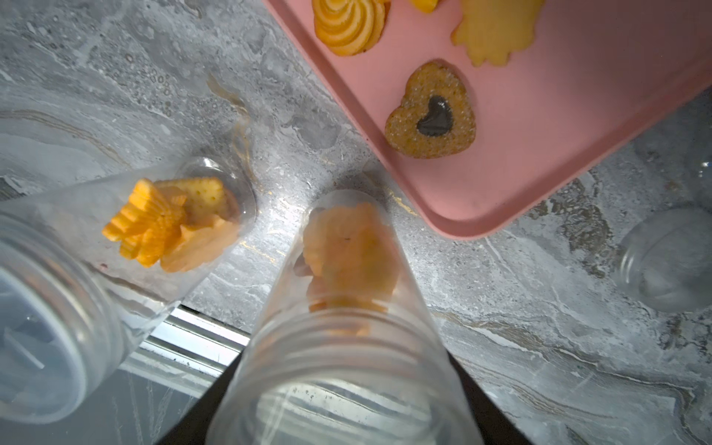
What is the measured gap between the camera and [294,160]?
17.0 centimetres

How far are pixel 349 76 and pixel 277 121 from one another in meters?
0.053

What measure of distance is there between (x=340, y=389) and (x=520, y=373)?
235mm

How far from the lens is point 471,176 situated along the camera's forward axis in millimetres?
164

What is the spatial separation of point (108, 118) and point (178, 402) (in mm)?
243

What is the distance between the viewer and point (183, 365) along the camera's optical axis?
0.756ft

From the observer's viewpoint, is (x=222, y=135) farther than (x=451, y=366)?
Yes

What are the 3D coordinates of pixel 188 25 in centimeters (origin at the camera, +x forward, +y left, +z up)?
(14.9, 9.4, 10.8)

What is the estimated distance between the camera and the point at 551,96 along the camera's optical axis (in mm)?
147

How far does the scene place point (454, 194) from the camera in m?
0.169

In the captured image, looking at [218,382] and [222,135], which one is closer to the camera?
[218,382]

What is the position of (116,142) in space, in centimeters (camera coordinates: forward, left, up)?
(17.3, 15.9, 4.9)

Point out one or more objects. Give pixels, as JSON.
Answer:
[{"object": "lidless clear plastic jar", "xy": [346, 308]}]

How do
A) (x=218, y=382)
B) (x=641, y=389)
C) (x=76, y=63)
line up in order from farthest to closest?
(x=641, y=389) → (x=76, y=63) → (x=218, y=382)

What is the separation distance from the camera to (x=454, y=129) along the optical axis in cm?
14.6

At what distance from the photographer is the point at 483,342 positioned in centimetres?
20.8

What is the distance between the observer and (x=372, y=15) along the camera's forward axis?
0.129 meters

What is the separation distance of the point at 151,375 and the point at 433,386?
11.21 inches
